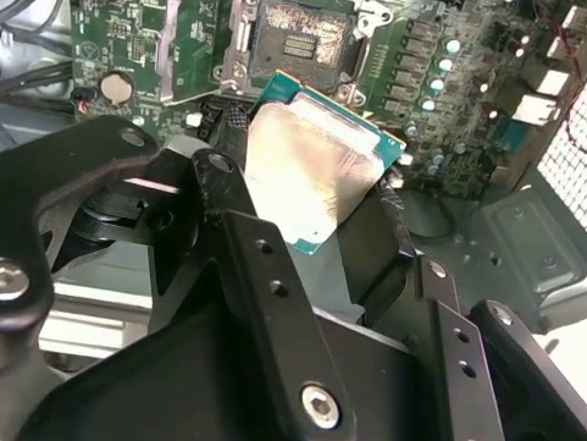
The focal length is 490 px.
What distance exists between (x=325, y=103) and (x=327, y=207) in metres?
0.03

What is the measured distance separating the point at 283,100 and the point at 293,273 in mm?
64

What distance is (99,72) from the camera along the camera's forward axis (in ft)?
1.01

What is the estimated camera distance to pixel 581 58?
0.28m

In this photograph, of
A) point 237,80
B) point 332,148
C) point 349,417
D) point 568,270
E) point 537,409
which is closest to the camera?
point 349,417

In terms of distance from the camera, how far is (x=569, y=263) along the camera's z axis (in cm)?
26.0

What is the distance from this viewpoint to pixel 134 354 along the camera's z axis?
0.215ft

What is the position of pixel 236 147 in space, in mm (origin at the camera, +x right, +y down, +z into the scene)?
(-15, -19, 125)

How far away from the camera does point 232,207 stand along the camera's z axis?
9.7 cm

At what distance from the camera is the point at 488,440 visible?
0.07 meters

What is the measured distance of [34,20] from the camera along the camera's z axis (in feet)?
0.98

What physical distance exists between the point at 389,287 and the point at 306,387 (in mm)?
63

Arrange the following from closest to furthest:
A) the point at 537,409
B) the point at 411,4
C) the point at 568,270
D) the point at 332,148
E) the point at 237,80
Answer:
1. the point at 537,409
2. the point at 332,148
3. the point at 568,270
4. the point at 411,4
5. the point at 237,80

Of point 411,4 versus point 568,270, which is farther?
point 411,4

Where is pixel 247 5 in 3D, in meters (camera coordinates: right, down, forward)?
(-0.027, -0.127, 0.278)

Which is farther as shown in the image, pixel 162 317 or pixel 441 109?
pixel 441 109

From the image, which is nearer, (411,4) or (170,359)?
(170,359)

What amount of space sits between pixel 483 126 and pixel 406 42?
0.09 m

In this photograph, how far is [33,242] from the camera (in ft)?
0.22

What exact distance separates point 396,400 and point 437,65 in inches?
10.60

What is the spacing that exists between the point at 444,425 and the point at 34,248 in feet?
0.21

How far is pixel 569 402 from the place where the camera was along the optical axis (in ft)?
0.31

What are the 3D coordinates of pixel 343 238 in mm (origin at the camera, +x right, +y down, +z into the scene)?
(15, 6, 153)
